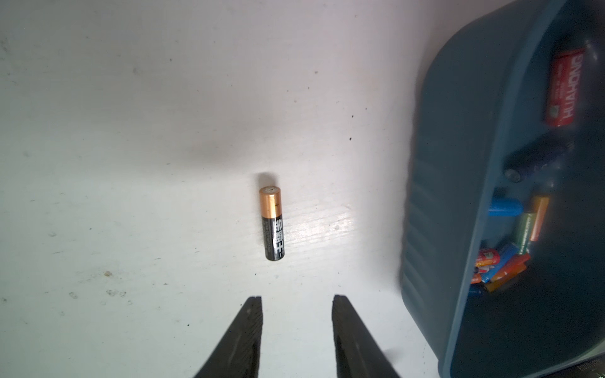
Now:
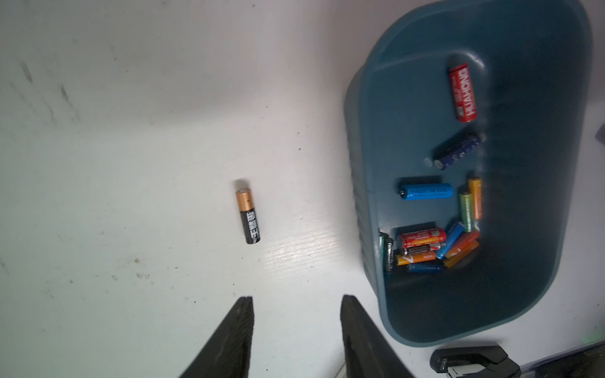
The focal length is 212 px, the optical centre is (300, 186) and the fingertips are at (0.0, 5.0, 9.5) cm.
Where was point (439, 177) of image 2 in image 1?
[504, 190]
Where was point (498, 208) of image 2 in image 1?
[561, 231]
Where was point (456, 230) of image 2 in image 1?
[508, 252]
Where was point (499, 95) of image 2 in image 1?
[595, 98]
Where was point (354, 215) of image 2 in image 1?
[401, 229]
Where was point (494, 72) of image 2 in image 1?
[601, 67]
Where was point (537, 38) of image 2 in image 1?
out of view
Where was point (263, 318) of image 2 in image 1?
[273, 342]
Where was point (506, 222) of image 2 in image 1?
[570, 250]
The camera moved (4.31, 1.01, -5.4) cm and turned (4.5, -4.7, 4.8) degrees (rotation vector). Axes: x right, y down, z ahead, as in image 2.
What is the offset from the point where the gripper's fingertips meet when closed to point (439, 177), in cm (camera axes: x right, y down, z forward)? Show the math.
In image 1: (504, 190)
Lens distortion: small
Corrected for the turn = (504, 190) rotated by (-4.5, 4.7, -4.8) degrees = (541, 188)
Disparity in x = 541 − 439 = 102 px
Pixels from centre = 541 − 300 = 241 px
Depth = (focal length × move right − pixels from centre × move ahead) / disparity = (212 × 4.31 − 241 × (-5.4)) / 102 = (913.72 − (-1301.4)) / 102 = 2215.12 / 102 = 21.7 cm
Right of the camera = (x − centre x) × depth / focal length = (439 − 300) × 21.7 / 212 = 14.2 cm
Down from the camera = (y − centre y) × depth / focal length = (177 − 186) × 21.7 / 212 = -0.9 cm
From the fingertips = (right, down, depth) − fingertips = (14.2, -0.9, 21.7) − (0.0, 5.0, 9.5) = (14.2, -5.9, 12.2) cm
Would closing now pinch that exact spot? no
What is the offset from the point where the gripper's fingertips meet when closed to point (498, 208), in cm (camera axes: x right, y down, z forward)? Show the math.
In image 1: (561, 231)
Lens distortion: small
Corrected for the turn = (561, 231) rotated by (-4.5, 4.7, -4.8) degrees = (619, 229)
Disparity in x = 619 − 498 = 121 px
Pixels from centre = 619 − 300 = 319 px
Depth = (focal length × move right − pixels from centre × move ahead) / disparity = (212 × 4.31 − 319 × (-5.4)) / 121 = (913.72 − (-1722.6)) / 121 = 2636.32 / 121 = 21.8 cm
Right of the camera ≈ 20.5 cm
Down from the camera ≈ 2.1 cm
From the fingertips = (right, down, depth) − fingertips = (20.5, 2.1, 21.8) − (0.0, 5.0, 9.5) = (20.5, -2.9, 12.3) cm
Would closing now pinch that exact spot? no
